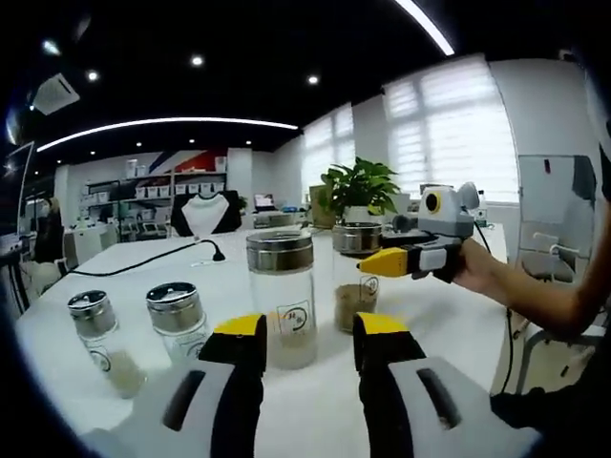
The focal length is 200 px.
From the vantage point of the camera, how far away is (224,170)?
4.645 m

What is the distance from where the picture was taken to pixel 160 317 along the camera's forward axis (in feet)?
0.312

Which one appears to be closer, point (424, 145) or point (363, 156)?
point (424, 145)

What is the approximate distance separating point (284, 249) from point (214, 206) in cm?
116.0

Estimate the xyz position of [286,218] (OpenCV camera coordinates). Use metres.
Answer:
(-0.395, -0.130, 3.160)

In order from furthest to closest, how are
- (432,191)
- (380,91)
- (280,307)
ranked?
1. (380,91)
2. (432,191)
3. (280,307)

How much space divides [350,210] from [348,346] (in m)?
0.760

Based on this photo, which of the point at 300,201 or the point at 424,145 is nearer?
the point at 424,145

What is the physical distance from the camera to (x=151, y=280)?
32.7 cm

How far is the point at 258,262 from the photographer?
0.140 meters

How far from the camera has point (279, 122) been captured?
3.672 meters

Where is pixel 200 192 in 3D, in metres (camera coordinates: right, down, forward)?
(-2.721, -0.858, 4.349)

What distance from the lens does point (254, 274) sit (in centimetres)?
14.3

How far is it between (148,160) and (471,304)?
6057 millimetres

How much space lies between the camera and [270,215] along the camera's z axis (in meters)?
3.065

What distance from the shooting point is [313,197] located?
118.3 centimetres

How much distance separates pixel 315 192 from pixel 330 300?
3.061 ft

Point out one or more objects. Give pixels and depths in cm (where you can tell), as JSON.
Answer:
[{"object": "black cable", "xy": [157, 257]}, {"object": "leafy plant", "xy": [357, 187], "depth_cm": 86.9}, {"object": "black ceiling", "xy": [239, 38]}]
